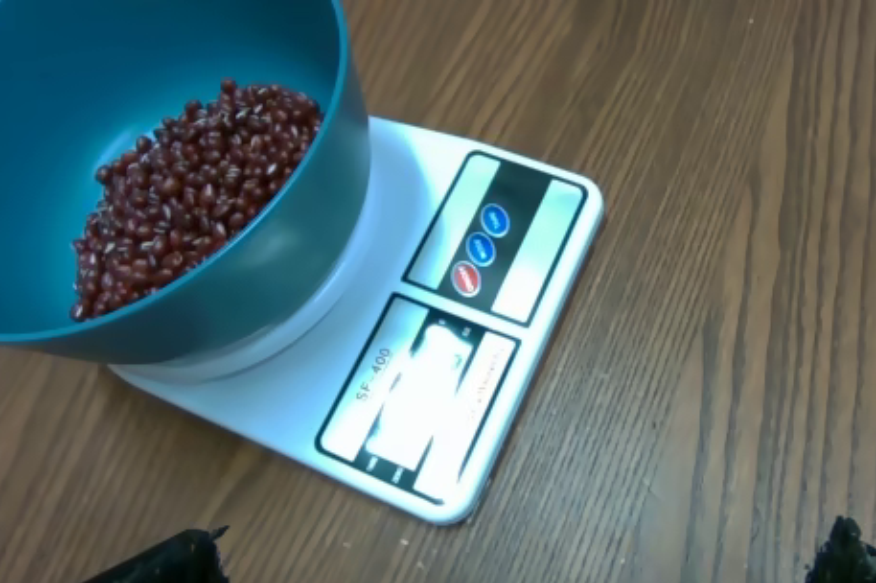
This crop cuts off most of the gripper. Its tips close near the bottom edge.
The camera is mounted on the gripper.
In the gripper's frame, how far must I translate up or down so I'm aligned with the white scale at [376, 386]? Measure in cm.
Move the gripper 4.5cm down.
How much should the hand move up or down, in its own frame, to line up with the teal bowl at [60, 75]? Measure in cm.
Go 6.1cm up.
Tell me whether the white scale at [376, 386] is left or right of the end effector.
Confirmed: left.
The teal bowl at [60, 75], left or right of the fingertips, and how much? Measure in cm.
About 19.0cm to the left.
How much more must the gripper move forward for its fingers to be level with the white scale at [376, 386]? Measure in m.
Something like 0.135m.
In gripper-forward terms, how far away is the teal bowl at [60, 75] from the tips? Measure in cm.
Something like 20.2cm.
